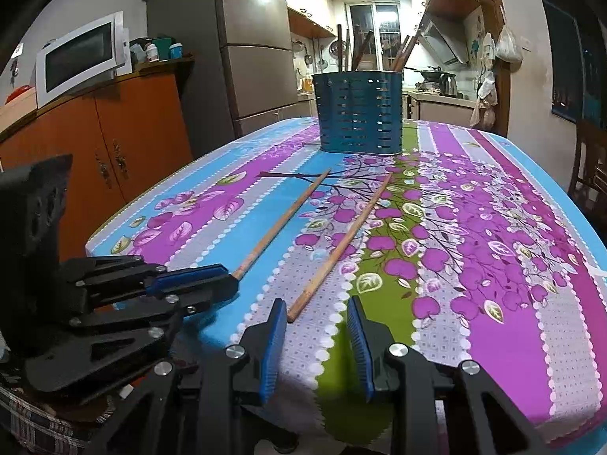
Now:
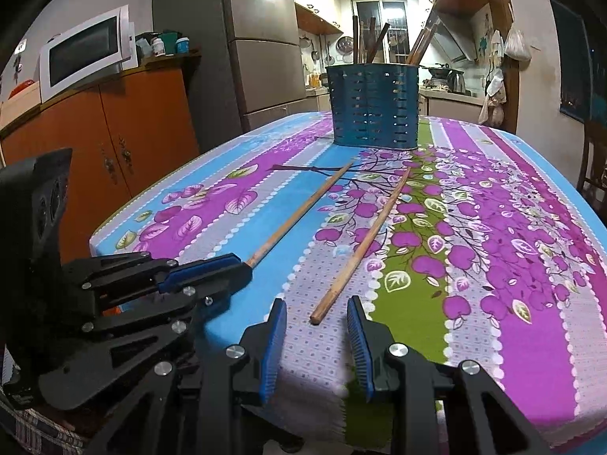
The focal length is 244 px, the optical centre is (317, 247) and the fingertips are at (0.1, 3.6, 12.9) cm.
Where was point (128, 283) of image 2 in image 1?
[120, 284]
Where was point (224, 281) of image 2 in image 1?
[208, 291]
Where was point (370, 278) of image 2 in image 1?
[343, 280]
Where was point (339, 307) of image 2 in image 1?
[313, 307]
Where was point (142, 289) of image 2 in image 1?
[132, 290]
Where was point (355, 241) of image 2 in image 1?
[332, 246]
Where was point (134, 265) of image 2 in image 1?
[127, 267]
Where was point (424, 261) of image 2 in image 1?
[397, 264]
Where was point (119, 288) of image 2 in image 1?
[111, 288]
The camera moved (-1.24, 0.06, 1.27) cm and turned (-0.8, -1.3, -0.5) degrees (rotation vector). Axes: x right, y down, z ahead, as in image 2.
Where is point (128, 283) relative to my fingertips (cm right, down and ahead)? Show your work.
In image 1: (120, 284)
Lens distortion: too large to triangulate
Depth ~ 11.7 cm
Right of the camera ~ -11.9 cm
Down from the camera ~ 2.2 cm
Offset = (right, down, depth) - fingertips = (-11.9, 2.2, 11.7) - (0.1, 3.6, 12.9) = (-12.0, -1.4, -1.2) cm
Would closing now pinch that exact spot? no
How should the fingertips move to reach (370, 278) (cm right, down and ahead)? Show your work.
In image 1: (343, 280)
Lens distortion: small
Corrected for the turn = (343, 280) rotated by (0.8, 1.3, 0.5) degrees = (348, 277)
Parallax in x = 348 - 370 = -22 px
Pixels from centre = 348 - 317 = 31 px
Depth = (focal length * move right - pixels from centre * move ahead) / parallax = (244 * (-1.24) - 31 * 1.27) / (-22) = (-302.56 - 39.37) / (-22) = -341.93 / (-22) = 15.5 cm
Right of the camera = (x - centre x) * depth / focal length = (370 - 317) * 15.5 / 244 = 3.4 cm
Down from the camera = (y - centre y) * depth / focal length = (278 - 247) * 15.5 / 244 = 2.0 cm
Offset = (right, down, depth) - fingertips = (3.4, 2.0, 15.5) - (0.1, 3.6, 12.9) = (3.3, -1.6, 2.6) cm
Would closing now pinch that exact spot? no
